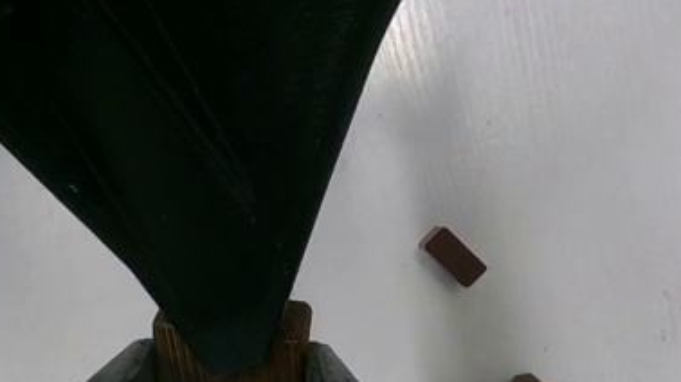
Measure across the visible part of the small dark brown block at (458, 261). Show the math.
Actual size ≈ 3.2 cm
Endpoints: (430, 232), (477, 280)
Size in the image = √((477 - 430)² + (280 - 232)²) = 67 px
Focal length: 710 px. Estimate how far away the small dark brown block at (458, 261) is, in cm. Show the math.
Distance = focal length × actual size / size in the image = 710 × 3.2 / 67 = 33.9 cm
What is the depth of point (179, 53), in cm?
9.8
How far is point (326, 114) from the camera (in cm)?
10.2
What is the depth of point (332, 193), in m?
0.374
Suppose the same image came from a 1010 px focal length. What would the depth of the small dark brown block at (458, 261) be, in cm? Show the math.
Distance = focal length × actual size / size in the image = 1010 × 3.2 / 67 = 48.2 cm
